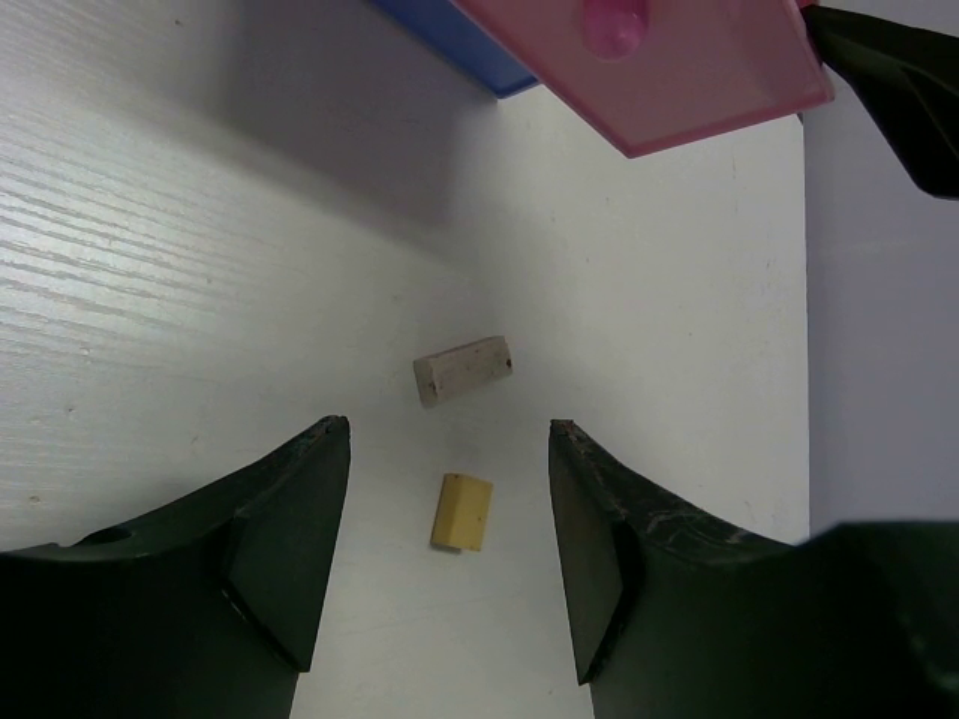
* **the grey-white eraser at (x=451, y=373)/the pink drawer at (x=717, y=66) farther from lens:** the grey-white eraser
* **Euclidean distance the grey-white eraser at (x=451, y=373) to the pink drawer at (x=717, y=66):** 15.4 centimetres
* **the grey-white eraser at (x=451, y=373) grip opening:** 2.0 centimetres
